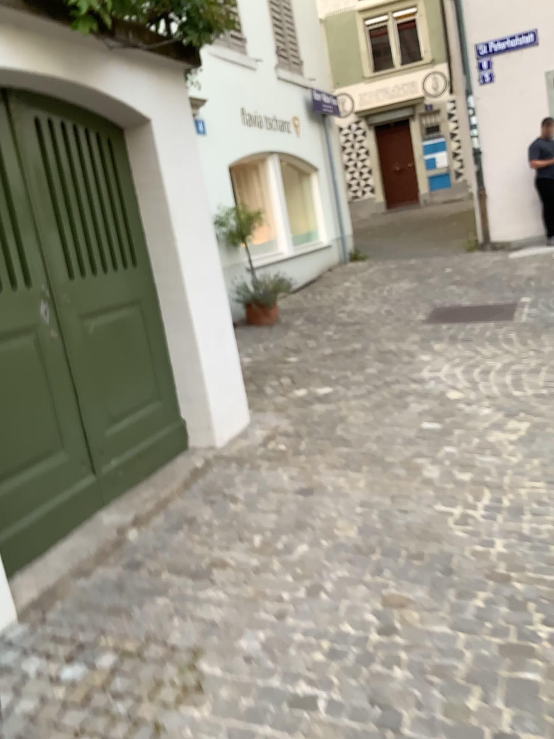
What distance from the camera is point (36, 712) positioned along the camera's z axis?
6.51ft

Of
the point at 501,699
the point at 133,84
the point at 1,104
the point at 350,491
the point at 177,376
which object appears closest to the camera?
the point at 501,699

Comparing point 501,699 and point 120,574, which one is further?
point 120,574

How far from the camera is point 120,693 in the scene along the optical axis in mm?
2027

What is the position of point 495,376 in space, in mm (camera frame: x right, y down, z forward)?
(1489, 45, 4727)

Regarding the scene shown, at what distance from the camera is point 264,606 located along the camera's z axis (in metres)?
2.39

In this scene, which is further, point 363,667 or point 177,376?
point 177,376

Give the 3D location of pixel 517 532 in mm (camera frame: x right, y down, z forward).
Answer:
(937, 637, 2700)

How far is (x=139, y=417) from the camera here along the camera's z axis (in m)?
3.62

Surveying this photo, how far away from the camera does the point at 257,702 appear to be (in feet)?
6.36

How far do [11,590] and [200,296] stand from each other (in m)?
1.88

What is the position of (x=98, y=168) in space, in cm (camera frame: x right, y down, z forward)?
(-90, -101, 345)

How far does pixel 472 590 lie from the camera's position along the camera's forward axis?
92.7 inches

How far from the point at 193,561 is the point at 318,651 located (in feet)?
2.47

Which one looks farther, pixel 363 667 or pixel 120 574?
pixel 120 574

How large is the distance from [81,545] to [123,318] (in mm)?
1205

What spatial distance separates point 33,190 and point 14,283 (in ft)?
1.46

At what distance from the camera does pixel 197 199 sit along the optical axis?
3894mm

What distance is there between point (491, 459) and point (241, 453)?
1.33 m

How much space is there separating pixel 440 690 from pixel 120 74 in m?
2.97

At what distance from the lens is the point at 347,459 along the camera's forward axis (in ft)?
11.8

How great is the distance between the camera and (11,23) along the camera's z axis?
8.80 feet

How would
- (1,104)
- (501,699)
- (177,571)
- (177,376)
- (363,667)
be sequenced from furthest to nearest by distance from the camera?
1. (177,376)
2. (1,104)
3. (177,571)
4. (363,667)
5. (501,699)
